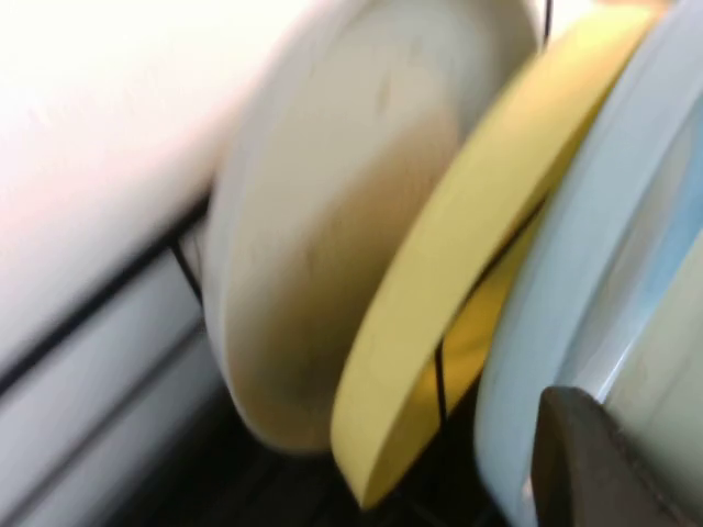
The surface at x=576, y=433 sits 10 centimetres from the camera.
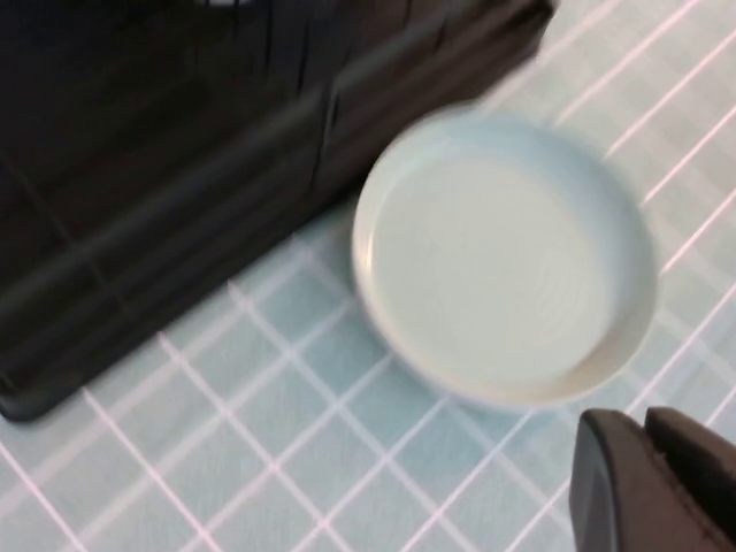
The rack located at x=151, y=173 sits 42 centimetres from the camera.
